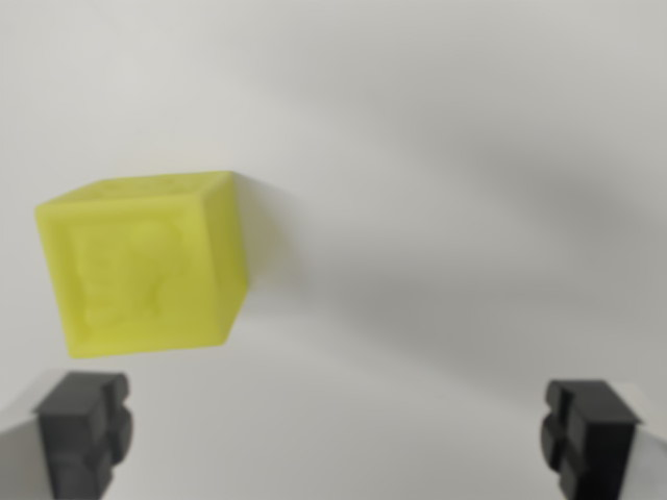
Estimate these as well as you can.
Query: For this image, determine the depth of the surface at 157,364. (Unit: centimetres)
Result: The surface at 157,364 sits about 23.4 cm away.
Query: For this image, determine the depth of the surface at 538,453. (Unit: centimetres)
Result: The surface at 538,453 sits about 24.5 cm away.
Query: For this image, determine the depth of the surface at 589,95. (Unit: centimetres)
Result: The surface at 589,95 sits about 20.5 cm away.
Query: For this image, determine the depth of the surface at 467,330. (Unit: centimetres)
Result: The surface at 467,330 sits about 23.0 cm away.
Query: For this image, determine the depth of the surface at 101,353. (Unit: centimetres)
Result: The surface at 101,353 sits about 17.9 cm away.
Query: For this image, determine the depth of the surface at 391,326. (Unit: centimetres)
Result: The surface at 391,326 sits about 23.0 cm away.
